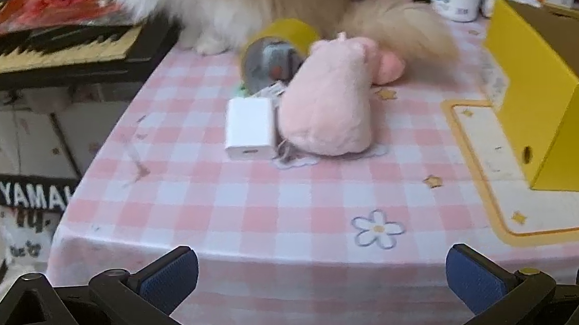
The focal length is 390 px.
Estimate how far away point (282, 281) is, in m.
0.279
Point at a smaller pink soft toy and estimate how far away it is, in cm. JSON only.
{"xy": [387, 64], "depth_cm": 42.9}
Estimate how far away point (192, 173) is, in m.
0.330
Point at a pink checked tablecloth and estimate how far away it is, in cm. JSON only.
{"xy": [220, 192], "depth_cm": 31.6}
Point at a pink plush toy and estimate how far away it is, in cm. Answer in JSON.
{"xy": [330, 105], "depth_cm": 31.0}
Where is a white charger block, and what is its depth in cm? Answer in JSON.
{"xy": [249, 128], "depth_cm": 33.4}
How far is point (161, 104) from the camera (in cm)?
41.4
